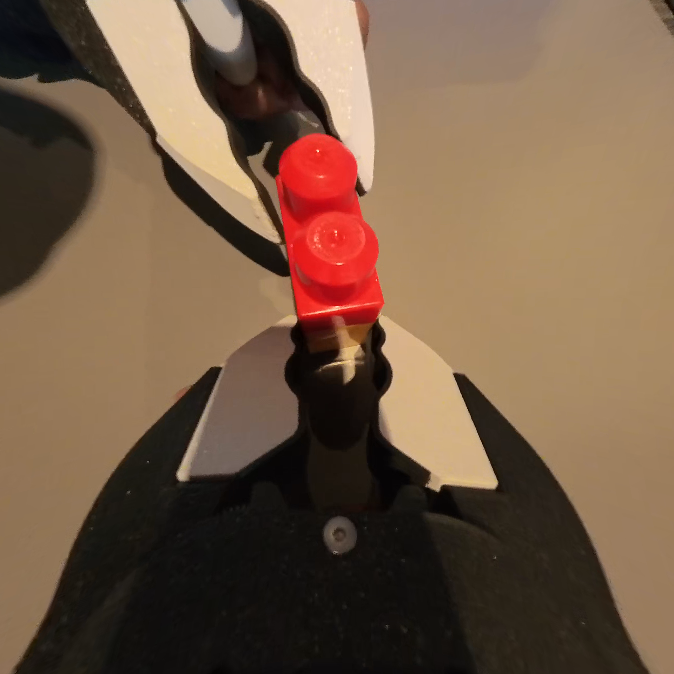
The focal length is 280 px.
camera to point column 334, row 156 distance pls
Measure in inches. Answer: Point column 334, row 156 sits about 3.7 in away.
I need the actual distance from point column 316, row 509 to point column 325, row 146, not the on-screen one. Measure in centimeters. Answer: About 15.1 cm apart.
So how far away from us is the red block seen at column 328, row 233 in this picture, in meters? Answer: 0.086 m from the camera.
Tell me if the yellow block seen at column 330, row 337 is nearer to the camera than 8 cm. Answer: Nope
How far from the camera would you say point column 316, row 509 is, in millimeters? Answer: Around 134 mm.
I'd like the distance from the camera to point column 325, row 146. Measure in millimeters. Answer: Its depth is about 95 mm.
